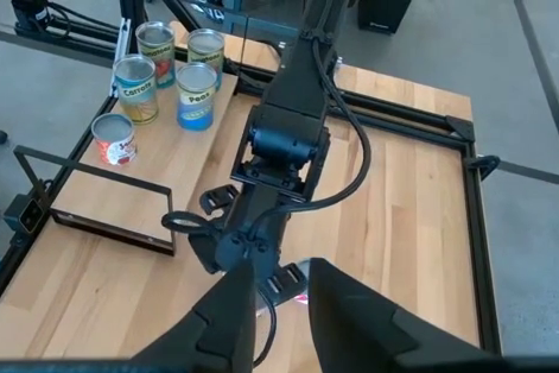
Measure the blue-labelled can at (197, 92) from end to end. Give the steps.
True span ≈ 11.4 cm
Edges: (197, 63), (197, 130)
Span in the image = 130 - 63 = 67 px
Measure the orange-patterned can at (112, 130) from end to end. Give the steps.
True span ≈ 8.5 cm
Edges: (110, 113), (117, 164)
Span in the image = √((117 - 110)² + (164 - 113)²) = 51 px
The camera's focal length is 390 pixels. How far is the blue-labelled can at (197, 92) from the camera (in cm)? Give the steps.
Distance from the camera = focal length × true span / span in the image = 390 × 11.4 / 67 = 66.4 cm
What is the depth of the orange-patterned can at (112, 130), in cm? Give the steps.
Distance from the camera = focal length × true span / span in the image = 390 × 8.5 / 51 = 65.0 cm
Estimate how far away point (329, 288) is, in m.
0.086
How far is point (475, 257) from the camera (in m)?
0.676
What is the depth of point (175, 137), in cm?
69.5
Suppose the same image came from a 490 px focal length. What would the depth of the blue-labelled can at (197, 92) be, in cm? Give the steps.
Distance from the camera = focal length × true span / span in the image = 490 × 11.4 / 67 = 83.4 cm
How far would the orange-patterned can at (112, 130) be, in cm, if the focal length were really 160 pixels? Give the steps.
Distance from the camera = focal length × true span / span in the image = 160 × 8.5 / 51 = 26.7 cm
